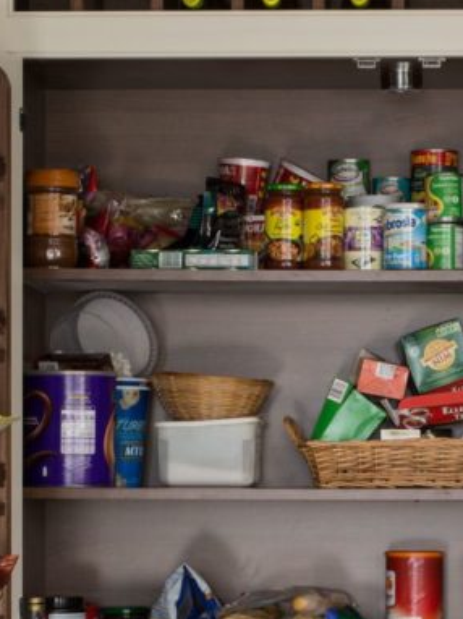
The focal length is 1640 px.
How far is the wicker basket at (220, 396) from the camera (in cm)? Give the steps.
Opposite edges: (154, 393), (269, 400)
Actual span ≈ 21.8 cm
Span in the image = √((269 - 154)² + (400 - 393)²) = 115 px
Distance = focal length × actual span / span in the image = 1640 × 21.8 / 115 = 310.9 cm
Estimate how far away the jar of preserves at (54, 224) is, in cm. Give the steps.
Opposite edges: (54, 168), (54, 267)
Actual span ≈ 18.2 cm
Span in the image = 267 - 168 = 99 px
Distance = focal length × actual span / span in the image = 1640 × 18.2 / 99 = 301.5 cm
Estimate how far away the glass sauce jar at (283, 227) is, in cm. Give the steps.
Opposite edges: (284, 184), (282, 270)
Actual span ≈ 16.1 cm
Span in the image = √((284 - 282)² + (270 - 184)²) = 86 px
Distance = focal length × actual span / span in the image = 1640 × 16.1 / 86 = 307.0 cm
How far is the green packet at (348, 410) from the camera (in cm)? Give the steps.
Opposite edges: (315, 420), (386, 420)
Actual span ≈ 13.7 cm
Span in the image = 386 - 315 = 71 px
Distance = focal length × actual span / span in the image = 1640 × 13.7 / 71 = 316.5 cm
